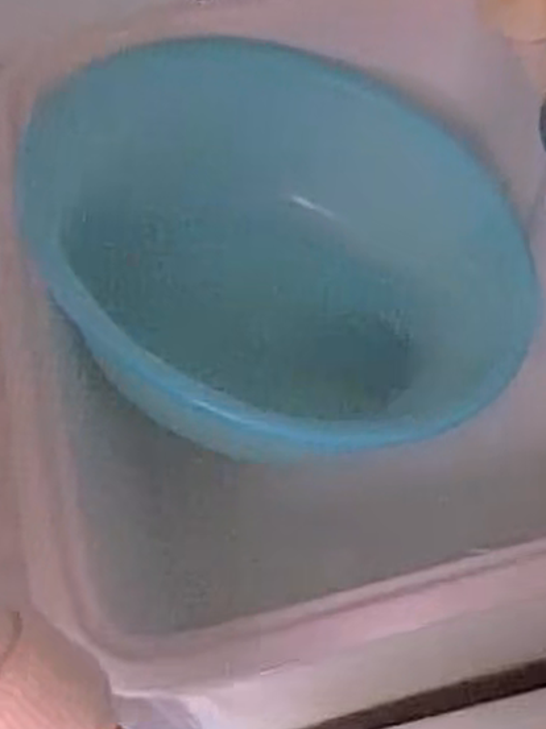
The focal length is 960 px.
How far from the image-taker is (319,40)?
2.627ft

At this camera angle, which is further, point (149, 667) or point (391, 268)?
point (391, 268)

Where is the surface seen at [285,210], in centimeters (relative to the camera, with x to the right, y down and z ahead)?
(1.1, -13.0, 81.3)

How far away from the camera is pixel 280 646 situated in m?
0.514

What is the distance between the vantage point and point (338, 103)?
75.3 centimetres

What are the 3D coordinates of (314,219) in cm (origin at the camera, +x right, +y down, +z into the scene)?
(3.6, -12.3, 81.5)

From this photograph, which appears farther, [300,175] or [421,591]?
[300,175]

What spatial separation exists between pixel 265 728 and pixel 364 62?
21.37 inches

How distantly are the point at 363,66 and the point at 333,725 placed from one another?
1.750 ft

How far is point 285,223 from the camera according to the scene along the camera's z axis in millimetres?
819

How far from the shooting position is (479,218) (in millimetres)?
788

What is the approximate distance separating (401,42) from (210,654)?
51.1cm

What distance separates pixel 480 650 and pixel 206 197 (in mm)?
423

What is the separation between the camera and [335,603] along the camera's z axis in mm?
522

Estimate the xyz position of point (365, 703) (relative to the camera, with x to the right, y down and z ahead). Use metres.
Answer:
(0.071, 0.256, 0.726)

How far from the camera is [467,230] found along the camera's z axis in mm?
797

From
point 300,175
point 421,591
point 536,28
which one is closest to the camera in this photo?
point 421,591

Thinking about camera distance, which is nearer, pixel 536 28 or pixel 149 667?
pixel 149 667

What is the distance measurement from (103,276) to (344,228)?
0.703 ft

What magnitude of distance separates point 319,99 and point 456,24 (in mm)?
124

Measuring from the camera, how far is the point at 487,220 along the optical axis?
2.586 feet

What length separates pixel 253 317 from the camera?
2.827 feet

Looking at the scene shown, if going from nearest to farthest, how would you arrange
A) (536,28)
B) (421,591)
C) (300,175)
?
(421,591) < (536,28) < (300,175)
